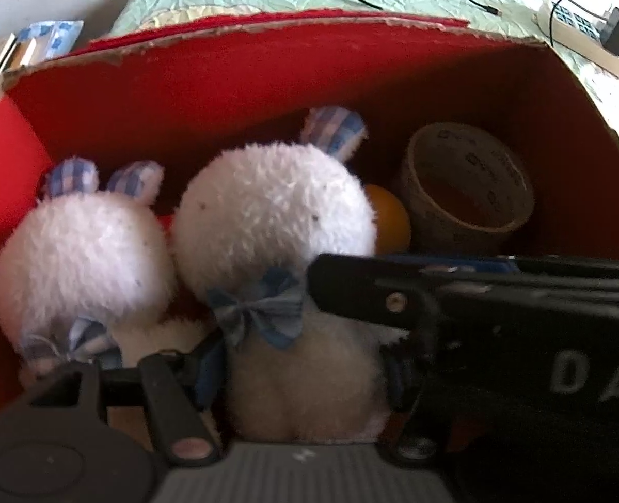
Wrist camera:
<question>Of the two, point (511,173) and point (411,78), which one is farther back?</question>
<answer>point (511,173)</answer>
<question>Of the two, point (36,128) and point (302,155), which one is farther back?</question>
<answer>point (36,128)</answer>
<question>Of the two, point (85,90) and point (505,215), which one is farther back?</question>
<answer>point (505,215)</answer>
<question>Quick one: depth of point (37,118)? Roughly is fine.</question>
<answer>15 centimeters</answer>
